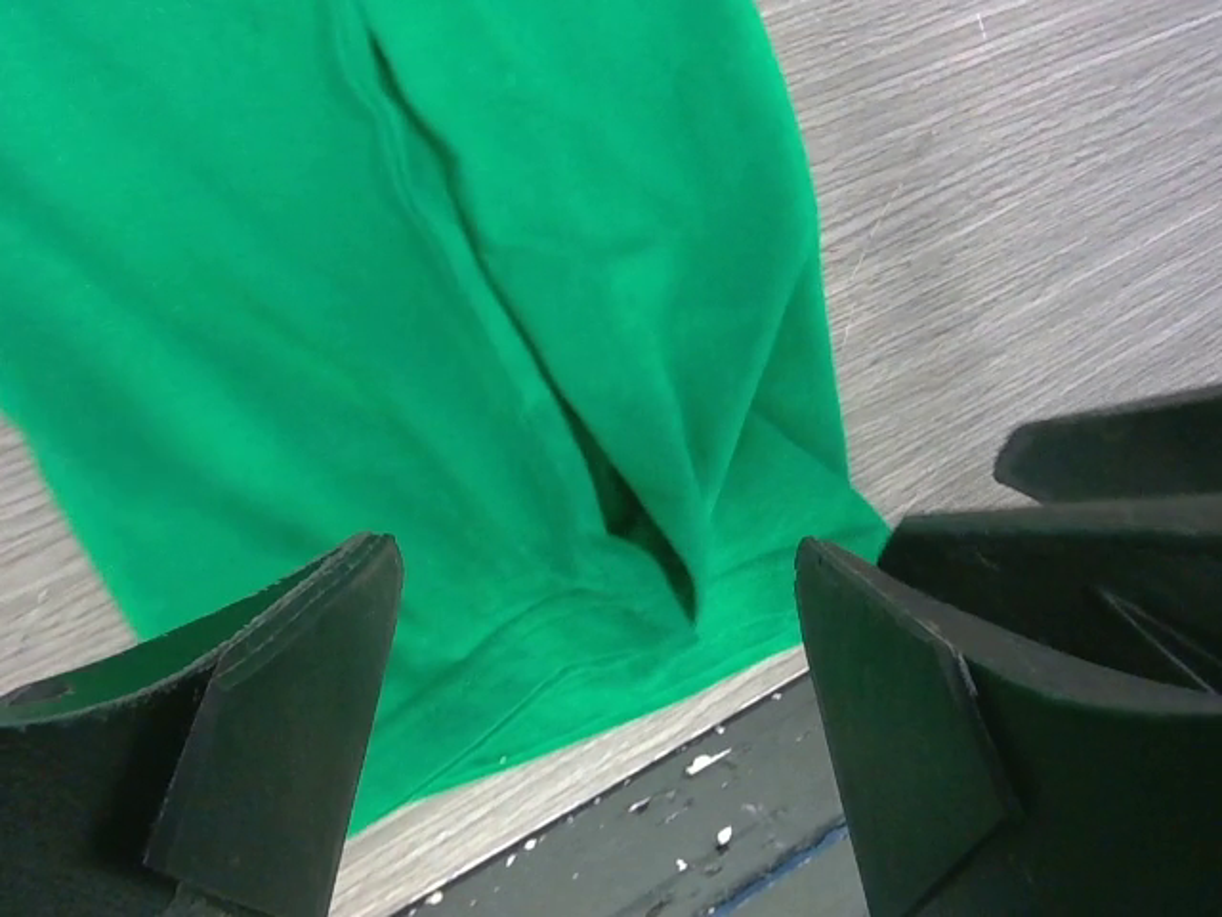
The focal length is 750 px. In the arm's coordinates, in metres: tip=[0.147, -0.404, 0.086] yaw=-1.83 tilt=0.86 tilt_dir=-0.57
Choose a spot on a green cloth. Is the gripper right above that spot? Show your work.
Green cloth: at (447, 276)
Going straight down, the gripper lands at: (535, 520)
Offset right in the image ≈ -0.021 m
Offset up in the image ≈ 0.063 m
Image right, in the arm's axes = (cos(yaw), sin(yaw)) = (cos(-1.83), sin(-1.83)) = (-0.256, -0.967)
Image up, in the arm's axes = (-sin(yaw), cos(yaw)) = (0.967, -0.256)
Move = offset right × image right + offset up × image up = -0.021 × (-0.256, -0.967) + 0.063 × (0.967, -0.256) = (0.066, 0.004) m
Target = tip + move = (0.147, -0.404) + (0.066, 0.004) = (0.213, -0.400) m
Distance to move = √(0.066² + 0.004²) = 0.066 m
Lined up (within 0.02 m)? 0.066 ≥ 0.02, so no
